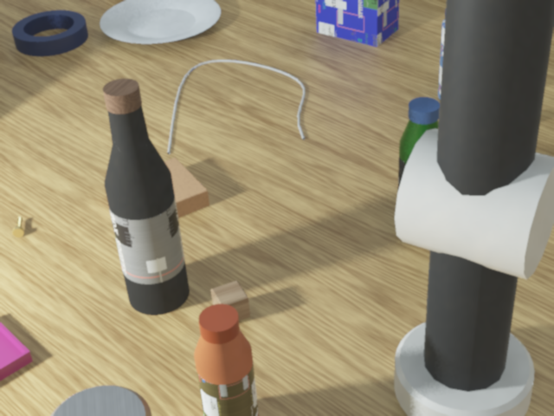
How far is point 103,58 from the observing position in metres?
1.29

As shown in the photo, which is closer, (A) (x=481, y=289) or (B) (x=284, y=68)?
(A) (x=481, y=289)

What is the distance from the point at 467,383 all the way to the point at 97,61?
79.5 centimetres

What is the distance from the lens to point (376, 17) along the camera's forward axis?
1.24 metres

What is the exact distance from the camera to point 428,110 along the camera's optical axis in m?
0.84

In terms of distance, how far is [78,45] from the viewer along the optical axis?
1.32 metres

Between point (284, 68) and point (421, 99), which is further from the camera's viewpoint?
point (284, 68)

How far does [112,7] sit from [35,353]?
0.74 metres

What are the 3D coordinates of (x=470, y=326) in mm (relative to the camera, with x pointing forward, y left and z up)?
(659, -145, -88)

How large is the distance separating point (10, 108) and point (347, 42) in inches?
19.00

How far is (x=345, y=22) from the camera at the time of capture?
1.27 m

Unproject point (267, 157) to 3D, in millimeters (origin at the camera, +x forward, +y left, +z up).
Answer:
(1052, 11, 60)

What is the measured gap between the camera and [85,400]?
0.62 metres

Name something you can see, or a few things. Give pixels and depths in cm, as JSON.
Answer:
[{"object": "plate", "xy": [158, 20], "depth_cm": 137.2}]

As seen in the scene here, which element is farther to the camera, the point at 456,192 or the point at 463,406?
the point at 463,406

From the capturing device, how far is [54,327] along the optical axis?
2.750 feet

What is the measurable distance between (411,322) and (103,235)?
1.140ft

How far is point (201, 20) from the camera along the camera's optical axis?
1.35 metres
